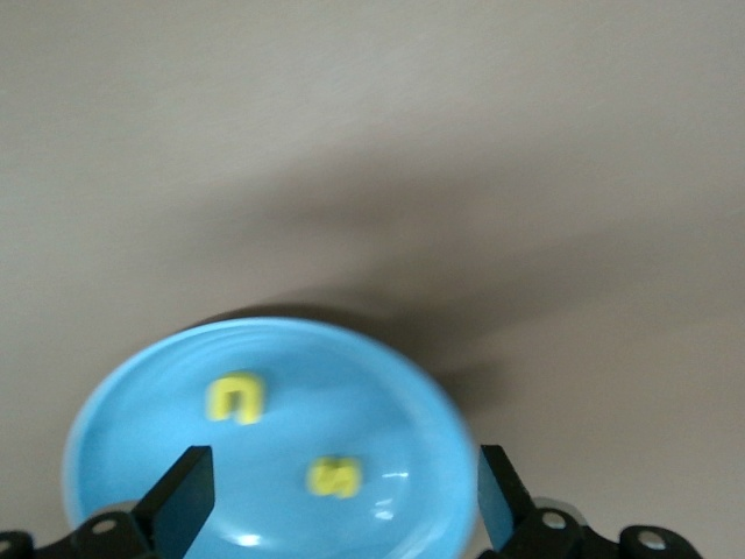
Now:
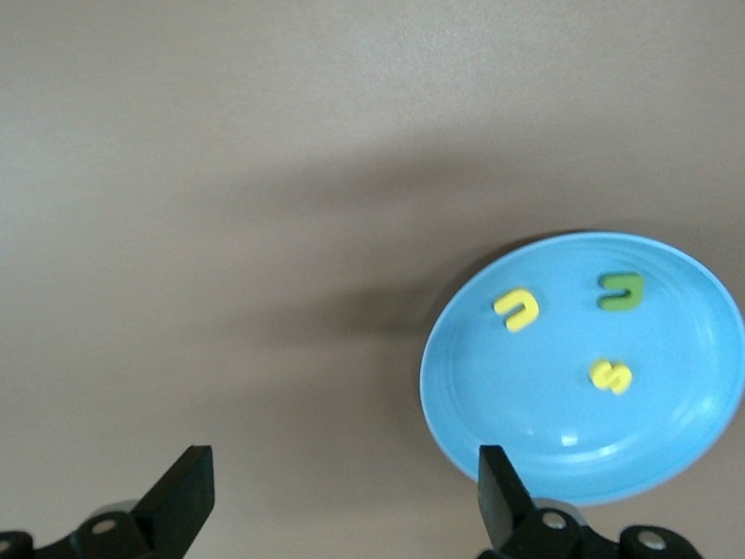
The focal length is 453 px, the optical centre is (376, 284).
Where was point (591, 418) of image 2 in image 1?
[329, 530]
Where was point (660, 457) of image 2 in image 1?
out of view
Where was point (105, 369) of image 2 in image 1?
out of view
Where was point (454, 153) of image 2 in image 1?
[52, 243]
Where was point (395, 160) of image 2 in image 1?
out of view
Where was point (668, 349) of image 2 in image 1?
[387, 440]
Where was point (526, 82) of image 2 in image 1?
[110, 148]
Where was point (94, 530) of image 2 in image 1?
on the gripper
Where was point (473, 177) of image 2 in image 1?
[86, 269]
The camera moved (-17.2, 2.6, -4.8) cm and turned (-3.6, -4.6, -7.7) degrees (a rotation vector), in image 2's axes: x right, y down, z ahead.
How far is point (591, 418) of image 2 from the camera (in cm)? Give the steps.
Match in image 1: (329, 530)
Lens distortion: small
Without the rotation = (329, 530) rotated by (3.6, 4.6, 7.7) degrees = (337, 487)
Shift in x = 337 - 591 = -254 px
Pixels from centre = 337 - 376 = -39 px
Depth = (focal length · move right - pixels from centre · move ahead) / shift = (453 · (-17.2) - (-39) · (-4.8)) / (-254) = (-7791.6 - 187.2) / (-254) = -7978.8 / (-254) = 31.4 cm
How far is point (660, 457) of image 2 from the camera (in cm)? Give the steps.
Match in image 1: out of view, so can't triangulate
Depth by eye ≈ 30.2 cm
